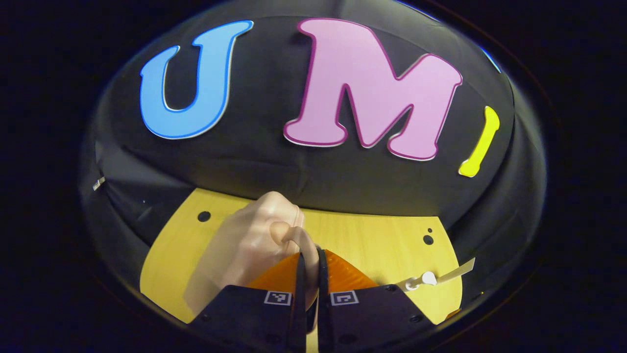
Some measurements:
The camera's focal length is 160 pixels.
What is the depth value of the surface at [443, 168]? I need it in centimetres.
about 33.6 centimetres
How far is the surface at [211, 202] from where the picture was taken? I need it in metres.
about 0.474 metres
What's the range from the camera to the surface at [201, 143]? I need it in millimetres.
about 304 millimetres
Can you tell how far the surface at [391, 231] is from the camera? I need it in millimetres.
about 465 millimetres
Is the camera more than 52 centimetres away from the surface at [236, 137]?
no
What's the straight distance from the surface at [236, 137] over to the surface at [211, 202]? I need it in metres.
about 0.332 metres
